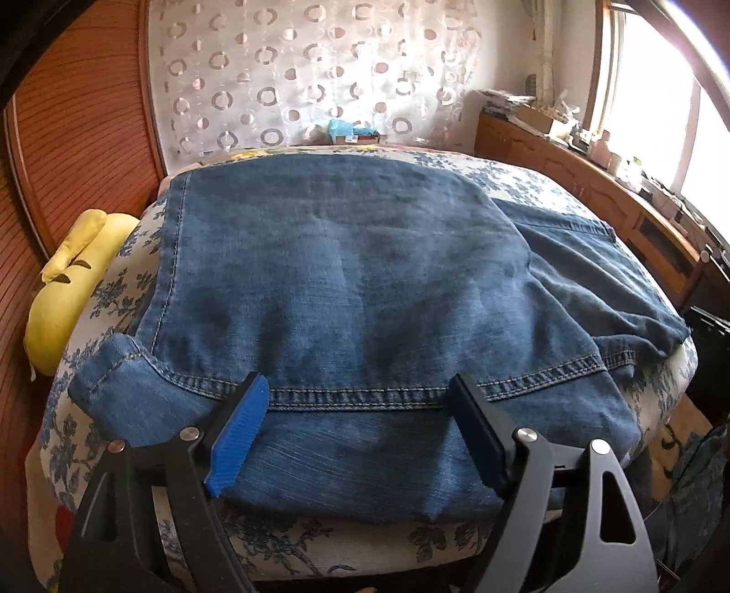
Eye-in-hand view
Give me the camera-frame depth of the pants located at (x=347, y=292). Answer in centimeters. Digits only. 15.3
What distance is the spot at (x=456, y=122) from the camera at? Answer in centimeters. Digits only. 169.1
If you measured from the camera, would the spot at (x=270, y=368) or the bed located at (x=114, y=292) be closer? spot at (x=270, y=368)
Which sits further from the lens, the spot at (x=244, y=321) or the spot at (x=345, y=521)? spot at (x=244, y=321)
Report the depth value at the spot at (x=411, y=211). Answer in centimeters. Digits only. 19.4
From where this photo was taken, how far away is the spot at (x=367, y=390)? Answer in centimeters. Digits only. 11.7
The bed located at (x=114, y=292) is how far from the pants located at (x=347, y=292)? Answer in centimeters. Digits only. 20.3
